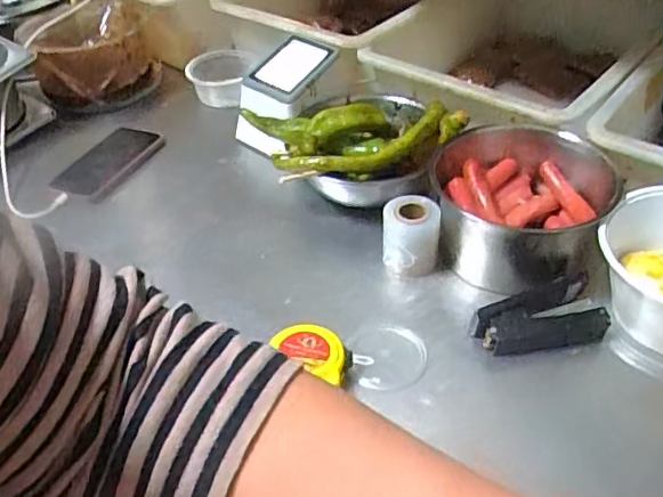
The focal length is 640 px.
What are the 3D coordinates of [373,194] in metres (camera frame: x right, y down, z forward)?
(0.045, -0.058, 0.680)

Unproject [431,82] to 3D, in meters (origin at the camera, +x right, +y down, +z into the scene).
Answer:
(0.119, -0.198, 0.763)

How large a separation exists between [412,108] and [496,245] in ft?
0.877

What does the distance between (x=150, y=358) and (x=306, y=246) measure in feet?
1.515

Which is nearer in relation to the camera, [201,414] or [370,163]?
[201,414]

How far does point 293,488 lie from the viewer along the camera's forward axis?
0.221 meters

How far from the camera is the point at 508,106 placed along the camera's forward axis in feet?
2.231

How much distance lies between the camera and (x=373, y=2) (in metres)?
1.016

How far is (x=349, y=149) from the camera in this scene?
2.271 feet

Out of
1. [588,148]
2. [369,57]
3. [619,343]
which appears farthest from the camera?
[369,57]

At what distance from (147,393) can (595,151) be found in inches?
21.18

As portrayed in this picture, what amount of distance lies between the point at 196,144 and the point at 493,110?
15.39 inches

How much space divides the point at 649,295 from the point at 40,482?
1.565 feet

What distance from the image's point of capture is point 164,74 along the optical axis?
984 mm

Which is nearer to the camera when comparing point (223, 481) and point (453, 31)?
point (223, 481)

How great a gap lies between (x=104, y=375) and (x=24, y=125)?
79.9 cm

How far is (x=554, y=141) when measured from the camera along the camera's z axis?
66.1 cm

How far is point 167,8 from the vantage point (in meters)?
0.866

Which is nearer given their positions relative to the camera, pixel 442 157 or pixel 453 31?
pixel 442 157

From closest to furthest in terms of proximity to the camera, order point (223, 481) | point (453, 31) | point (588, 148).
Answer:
point (223, 481), point (588, 148), point (453, 31)

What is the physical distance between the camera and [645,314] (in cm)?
54.7

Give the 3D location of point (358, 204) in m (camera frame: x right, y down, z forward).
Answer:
(0.030, -0.048, 0.699)

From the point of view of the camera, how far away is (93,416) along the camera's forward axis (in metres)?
0.238
